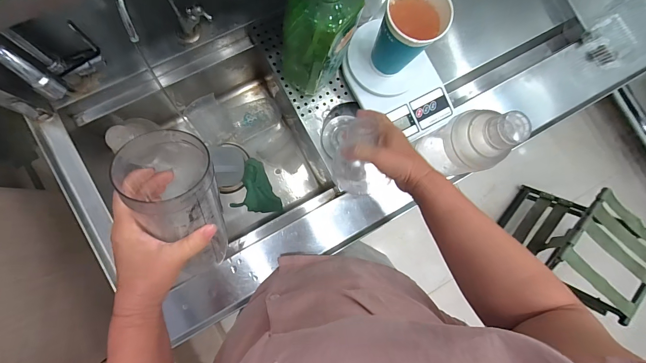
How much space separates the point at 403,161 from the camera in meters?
0.386

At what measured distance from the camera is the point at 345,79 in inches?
22.37

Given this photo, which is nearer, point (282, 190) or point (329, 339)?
point (329, 339)

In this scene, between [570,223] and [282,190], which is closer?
[282,190]

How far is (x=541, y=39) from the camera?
0.679m

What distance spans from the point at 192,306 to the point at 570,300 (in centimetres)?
48.1

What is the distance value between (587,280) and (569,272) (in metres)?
0.047

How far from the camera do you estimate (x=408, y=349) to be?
0.191m

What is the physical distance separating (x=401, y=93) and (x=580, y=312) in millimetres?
391

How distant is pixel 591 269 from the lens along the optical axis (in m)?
0.999

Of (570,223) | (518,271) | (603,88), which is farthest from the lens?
(570,223)

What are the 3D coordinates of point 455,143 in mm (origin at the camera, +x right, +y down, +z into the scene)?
(182, -53, 437)

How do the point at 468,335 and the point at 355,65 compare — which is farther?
the point at 355,65

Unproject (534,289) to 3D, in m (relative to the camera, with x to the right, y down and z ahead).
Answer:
(0.206, 0.105, 0.310)

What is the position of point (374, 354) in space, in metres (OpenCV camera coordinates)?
(0.031, 0.106, 0.193)

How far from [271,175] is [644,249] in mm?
1225

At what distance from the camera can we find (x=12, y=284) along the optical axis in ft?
1.525

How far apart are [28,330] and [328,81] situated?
616 mm

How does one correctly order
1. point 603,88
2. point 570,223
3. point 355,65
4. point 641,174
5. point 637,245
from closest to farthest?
point 355,65 → point 603,88 → point 637,245 → point 570,223 → point 641,174

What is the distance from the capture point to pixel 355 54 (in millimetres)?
536

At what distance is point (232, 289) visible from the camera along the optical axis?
1.643 ft

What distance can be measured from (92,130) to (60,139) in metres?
0.074

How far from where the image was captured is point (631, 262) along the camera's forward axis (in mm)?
1033
